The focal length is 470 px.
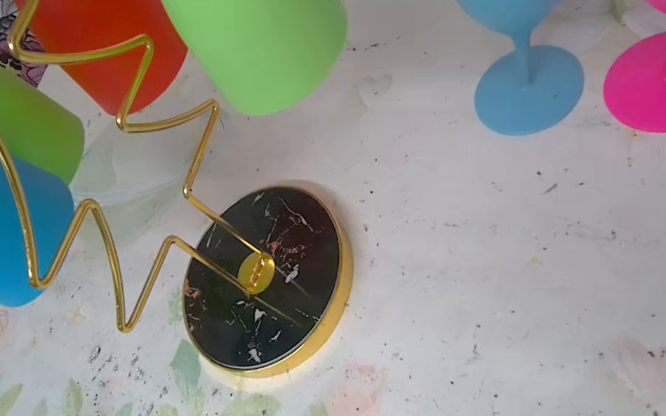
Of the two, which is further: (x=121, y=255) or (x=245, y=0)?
(x=121, y=255)

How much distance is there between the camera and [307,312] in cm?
34.6

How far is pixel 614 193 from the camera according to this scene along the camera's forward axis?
0.319 m

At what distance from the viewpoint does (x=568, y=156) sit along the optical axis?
1.128 ft

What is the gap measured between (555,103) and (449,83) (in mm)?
86

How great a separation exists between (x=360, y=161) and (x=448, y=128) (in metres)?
0.075

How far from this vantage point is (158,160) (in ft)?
1.779

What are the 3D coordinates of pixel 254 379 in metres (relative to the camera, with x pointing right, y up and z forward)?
(-0.064, -0.131, 0.362)

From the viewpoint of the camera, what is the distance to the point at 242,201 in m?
0.428

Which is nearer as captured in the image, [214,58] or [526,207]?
[214,58]

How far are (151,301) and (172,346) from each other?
59 millimetres

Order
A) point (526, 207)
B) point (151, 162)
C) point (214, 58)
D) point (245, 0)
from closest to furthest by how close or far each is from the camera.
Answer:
1. point (245, 0)
2. point (214, 58)
3. point (526, 207)
4. point (151, 162)

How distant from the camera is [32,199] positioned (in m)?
0.242

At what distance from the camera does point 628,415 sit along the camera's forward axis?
0.841 ft

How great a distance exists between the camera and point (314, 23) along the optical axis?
25.4cm

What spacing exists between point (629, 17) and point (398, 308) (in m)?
0.257

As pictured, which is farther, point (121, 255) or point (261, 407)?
point (121, 255)

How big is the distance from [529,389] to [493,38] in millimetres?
269

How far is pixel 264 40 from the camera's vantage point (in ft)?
0.799

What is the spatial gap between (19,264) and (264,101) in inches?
5.96

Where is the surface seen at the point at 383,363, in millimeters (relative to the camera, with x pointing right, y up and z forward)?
(35, -105, 326)

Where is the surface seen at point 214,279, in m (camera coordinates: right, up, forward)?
(-0.104, -0.060, 0.399)

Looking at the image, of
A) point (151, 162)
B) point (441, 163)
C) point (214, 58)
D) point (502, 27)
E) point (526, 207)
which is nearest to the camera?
point (214, 58)
